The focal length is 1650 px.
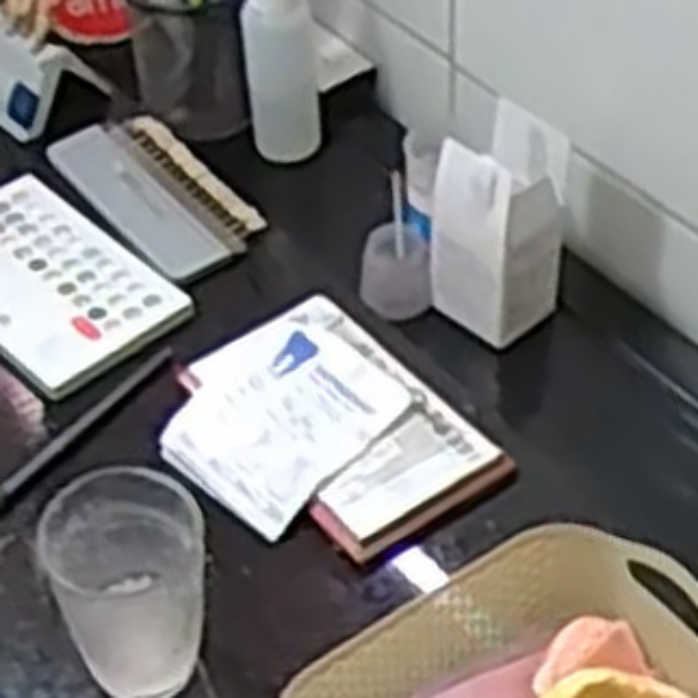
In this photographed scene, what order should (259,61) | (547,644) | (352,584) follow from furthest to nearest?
1. (259,61)
2. (352,584)
3. (547,644)

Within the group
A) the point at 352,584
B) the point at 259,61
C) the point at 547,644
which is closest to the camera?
the point at 547,644

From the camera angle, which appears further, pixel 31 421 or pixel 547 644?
pixel 31 421

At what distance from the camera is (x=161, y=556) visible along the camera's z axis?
0.70 m

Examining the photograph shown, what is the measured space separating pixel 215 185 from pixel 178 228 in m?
0.04

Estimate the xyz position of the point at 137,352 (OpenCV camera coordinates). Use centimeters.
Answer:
(-11.2, 0.2, 86.7)

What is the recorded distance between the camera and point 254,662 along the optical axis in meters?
0.76

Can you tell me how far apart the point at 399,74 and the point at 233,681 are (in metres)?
0.45

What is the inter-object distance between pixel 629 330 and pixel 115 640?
347 mm

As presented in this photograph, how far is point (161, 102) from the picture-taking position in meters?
1.04

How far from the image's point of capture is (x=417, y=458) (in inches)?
30.82

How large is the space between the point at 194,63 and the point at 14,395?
0.26 meters

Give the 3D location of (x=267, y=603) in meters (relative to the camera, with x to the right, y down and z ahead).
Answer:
(-0.038, 0.120, 0.769)

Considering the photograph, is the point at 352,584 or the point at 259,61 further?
the point at 259,61

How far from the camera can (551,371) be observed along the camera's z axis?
0.90 metres

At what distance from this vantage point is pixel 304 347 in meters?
0.83

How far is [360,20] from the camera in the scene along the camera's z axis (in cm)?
104.0

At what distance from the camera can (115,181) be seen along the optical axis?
975mm

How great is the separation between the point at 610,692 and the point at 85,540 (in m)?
0.23

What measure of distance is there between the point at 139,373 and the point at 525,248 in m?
0.21

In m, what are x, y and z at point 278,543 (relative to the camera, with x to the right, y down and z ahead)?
(-0.034, 0.092, 0.777)

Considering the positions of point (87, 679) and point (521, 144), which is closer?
point (87, 679)

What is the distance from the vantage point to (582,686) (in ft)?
1.99
